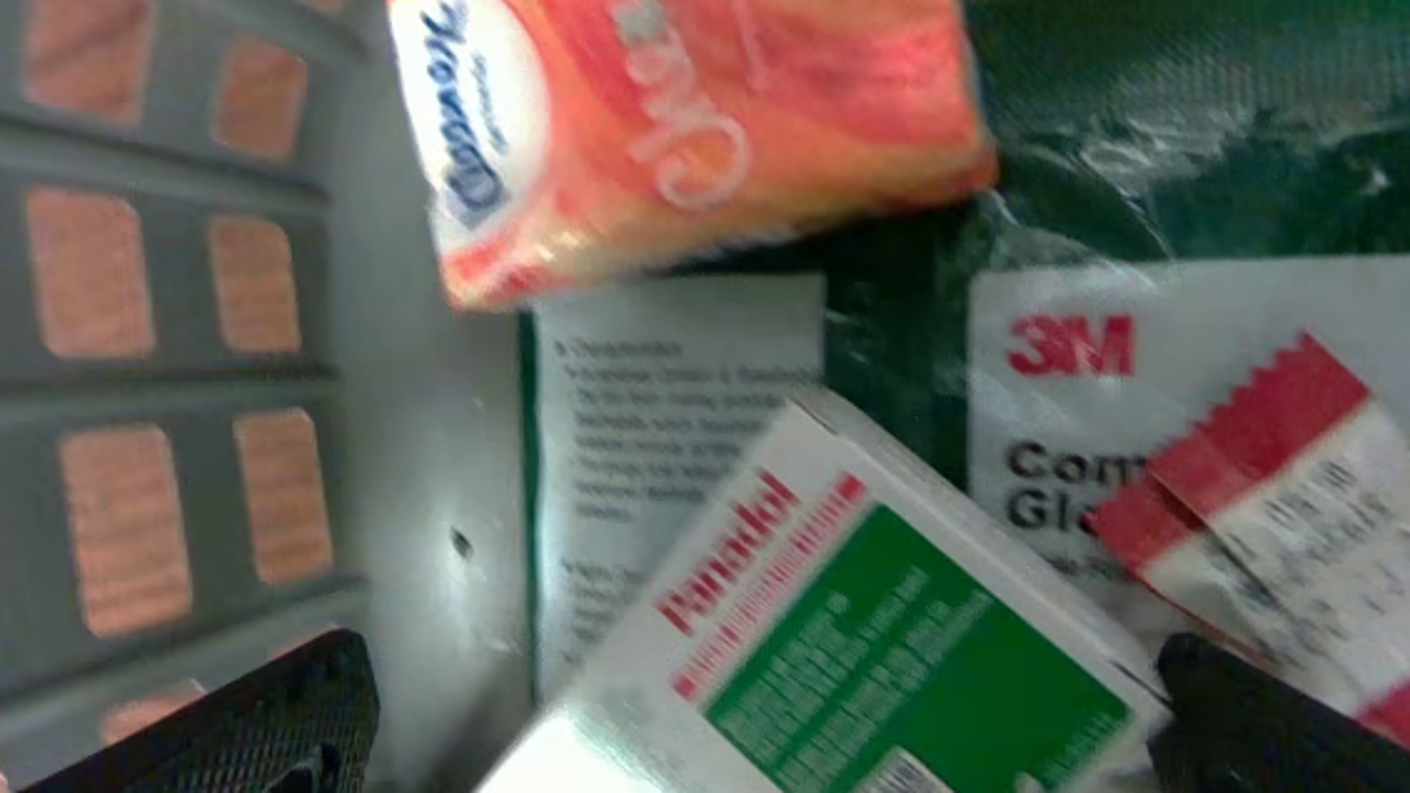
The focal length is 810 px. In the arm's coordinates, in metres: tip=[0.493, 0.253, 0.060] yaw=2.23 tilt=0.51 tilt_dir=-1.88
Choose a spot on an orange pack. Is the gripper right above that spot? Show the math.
Orange pack: pixel (682, 96)
Spot straight below the gripper: (743, 678)
Gap right in the image ≈ -0.009 m
Gap up in the image ≈ 0.070 m
Image right, in the arm's axes = (cos(yaw), sin(yaw)) = (cos(2.23), sin(2.23)) = (-0.612, 0.790)
Image up, in the arm's axes = (-sin(yaw), cos(yaw)) = (-0.790, -0.612)
Move = gap right × image right + gap up × image up = -0.009 × (-0.612, 0.790) + 0.070 × (-0.790, -0.612) = (-0.050, -0.050) m
Target = tip + move = (0.493, 0.253) + (-0.050, -0.050) = (0.443, 0.203) m
Distance to move = √((-0.050)² + (-0.050)²) = 0.071 m
Lined up (within 0.02 m)? 0.071 ≥ 0.02, so no
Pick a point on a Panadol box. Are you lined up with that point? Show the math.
Panadol box: pixel (854, 682)
Spot straight below the gripper: (743, 678)
Gap right in the image ≈ 0.014 m
Gap up in the image ≈ 0.002 m
Image right, in the arm's axes = (cos(yaw), sin(yaw)) = (cos(2.23), sin(2.23)) = (-0.612, 0.790)
Image up, in the arm's axes = (-sin(yaw), cos(yaw)) = (-0.790, -0.612)
Move = gap right × image right + gap up × image up = 0.014 × (-0.612, 0.790) + 0.002 × (-0.790, -0.612) = (-0.010, 0.010) m
Target = tip + move = (0.493, 0.253) + (-0.010, 0.010) = (0.483, 0.263) m
Distance to move = √((-0.010)² + 0.010²) = 0.014 m
Lined up (within 0.02 m)? 0.014 < 0.02, so yes
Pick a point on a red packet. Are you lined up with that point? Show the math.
Red packet: pixel (1286, 527)
Spot straight below the gripper: (743, 678)
Gap right in the image ≈ 0.060 m
Gap up in the image ≈ 0.020 m
Image right, in the arm's axes = (cos(yaw), sin(yaw)) = (cos(2.23), sin(2.23)) = (-0.612, 0.790)
Image up, in the arm's axes = (-sin(yaw), cos(yaw)) = (-0.790, -0.612)
Move = gap right × image right + gap up × image up = 0.060 × (-0.612, 0.790) + 0.020 × (-0.790, -0.612) = (-0.053, 0.035) m
Target = tip + move = (0.493, 0.253) + (-0.053, 0.035) = (0.440, 0.288) m
Distance to move = √((-0.053)² + 0.035²) = 0.064 m
Lined up (within 0.02 m)? 0.064 ≥ 0.02, so no
